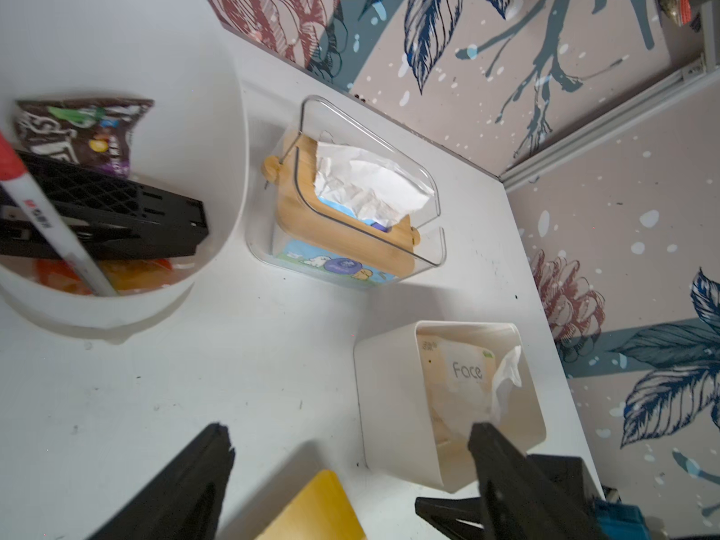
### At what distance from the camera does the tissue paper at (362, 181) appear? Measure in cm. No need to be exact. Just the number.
29

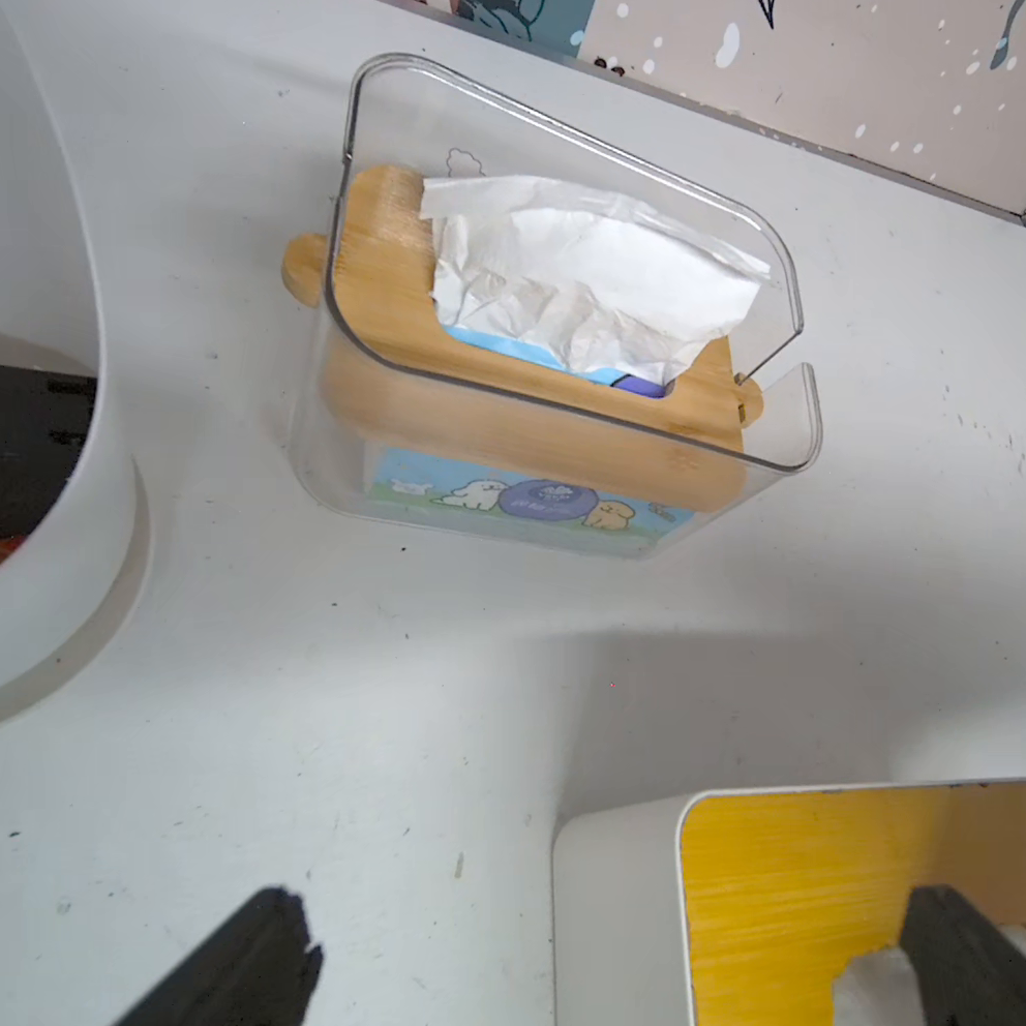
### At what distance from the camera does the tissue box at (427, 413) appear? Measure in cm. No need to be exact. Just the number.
22

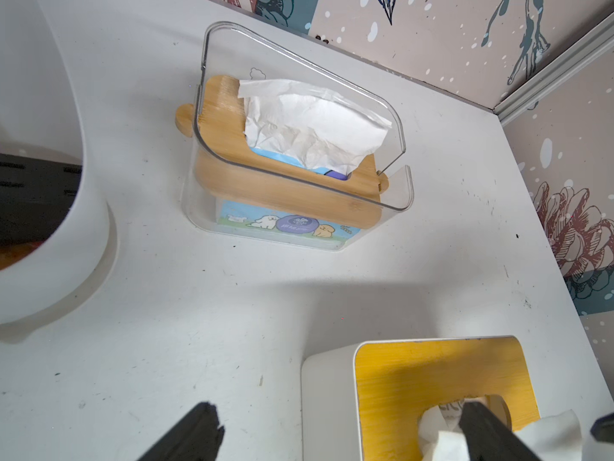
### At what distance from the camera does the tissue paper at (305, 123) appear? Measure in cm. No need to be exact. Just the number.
23

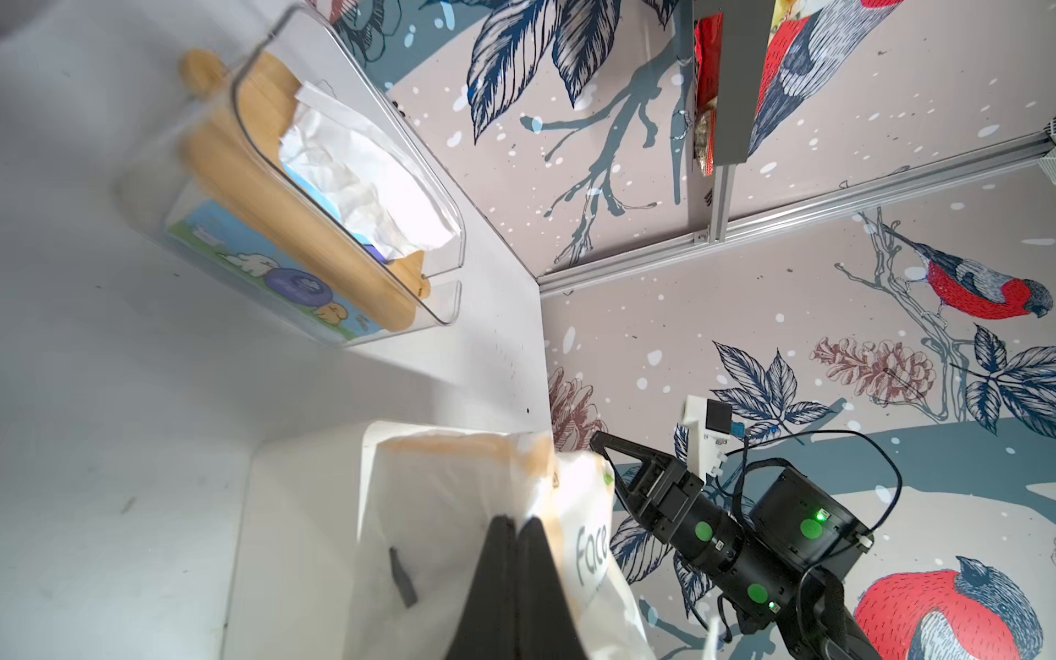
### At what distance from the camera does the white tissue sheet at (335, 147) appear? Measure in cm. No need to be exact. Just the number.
23

